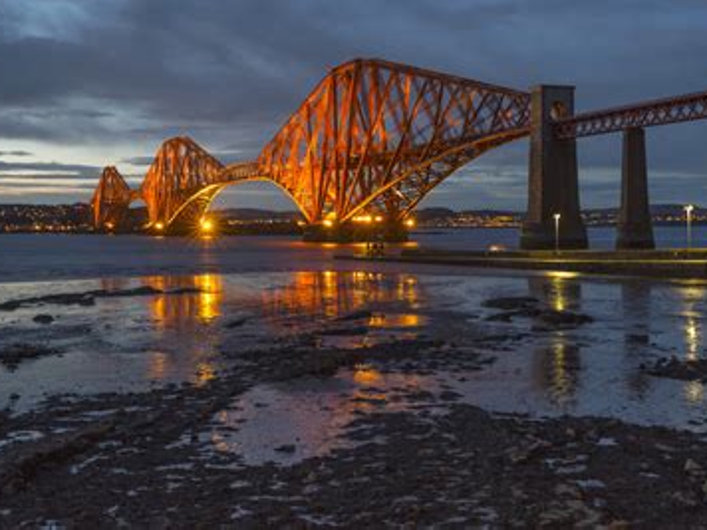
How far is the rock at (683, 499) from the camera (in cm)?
818.8
